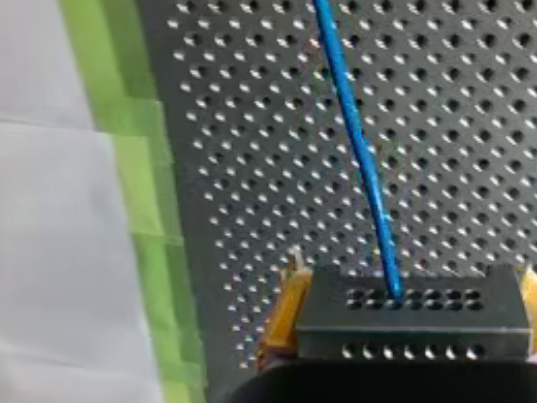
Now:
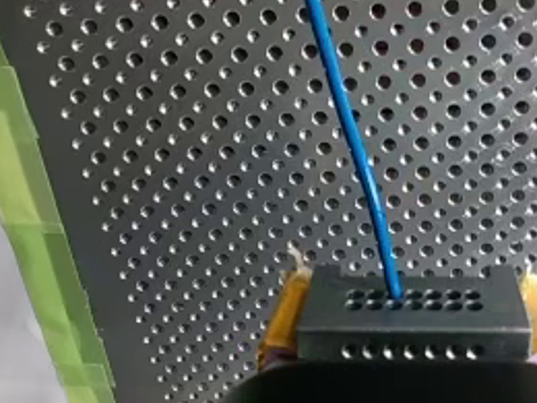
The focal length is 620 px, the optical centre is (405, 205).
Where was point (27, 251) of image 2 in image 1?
[148, 258]
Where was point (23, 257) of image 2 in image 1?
[144, 263]
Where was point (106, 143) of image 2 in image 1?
[229, 172]
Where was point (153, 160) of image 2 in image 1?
[268, 190]
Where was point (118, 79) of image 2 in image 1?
[248, 118]
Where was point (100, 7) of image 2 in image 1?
[240, 56]
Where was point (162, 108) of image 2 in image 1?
[281, 146]
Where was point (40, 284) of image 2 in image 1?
[155, 288]
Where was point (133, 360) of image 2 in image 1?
[225, 364]
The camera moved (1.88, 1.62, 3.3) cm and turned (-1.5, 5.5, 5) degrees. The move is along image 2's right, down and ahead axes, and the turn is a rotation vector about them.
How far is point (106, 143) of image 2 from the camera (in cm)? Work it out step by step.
Match in image 1: (229, 172)
Lens distortion: small
Corrected for the turn = (229, 172) rotated by (1.5, -5.5, -5) degrees = (159, 173)
Parallax in x = 159 - 106 = 53 px
Pixels from centre = 159 - 405 = -246 px
Depth = (focal length × move right - pixels from centre × move ahead) / parallax = (620 × 1.88 - (-246) × 3.3) / 53 = (1165.6 - (-811.8)) / 53 = 1977.4 / 53 = 37.3 cm
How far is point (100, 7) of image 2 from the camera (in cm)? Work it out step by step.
Match in image 1: (240, 56)
Lens distortion: small
Corrected for the turn = (240, 56) rotated by (1.5, -5.5, -5) degrees = (159, 52)
Parallax in x = 159 - 100 = 59 px
Pixels from centre = 159 - 405 = -246 px
Depth = (focal length × move right - pixels from centre × move ahead) / parallax = (620 × 1.88 - (-246) × 3.3) / 59 = (1165.6 - (-811.8)) / 59 = 1977.4 / 59 = 33.5 cm
